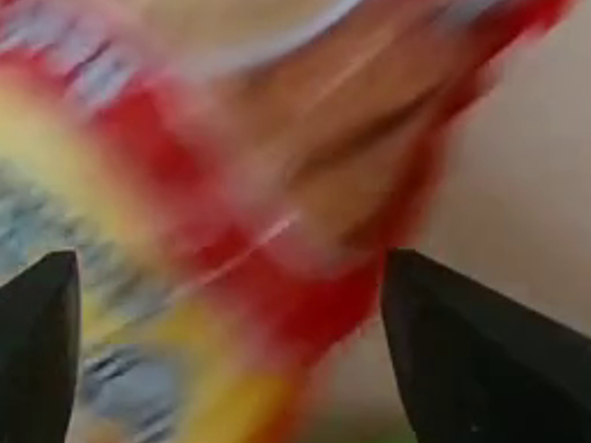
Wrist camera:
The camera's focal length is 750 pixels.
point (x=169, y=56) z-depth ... 10.2 cm
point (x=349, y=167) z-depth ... 10.6 cm
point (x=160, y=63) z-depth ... 10.2 cm
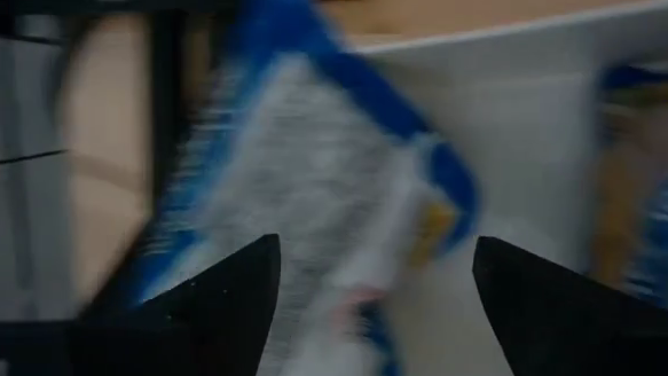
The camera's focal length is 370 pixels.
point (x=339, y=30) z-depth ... 19.7 cm
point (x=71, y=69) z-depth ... 29.5 cm
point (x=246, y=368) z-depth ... 8.1 cm
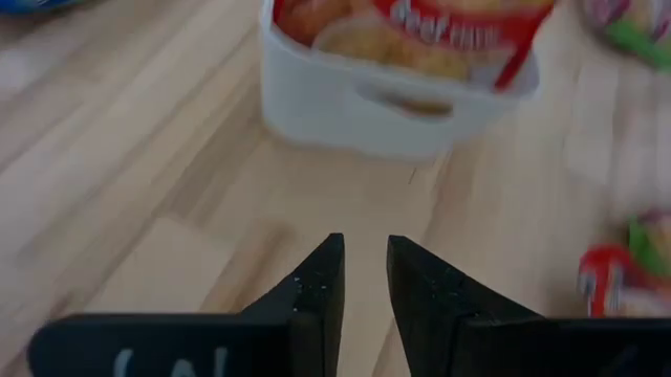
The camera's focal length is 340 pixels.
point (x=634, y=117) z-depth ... 32.7 cm
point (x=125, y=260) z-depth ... 16.2 cm
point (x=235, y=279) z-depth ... 17.3 cm
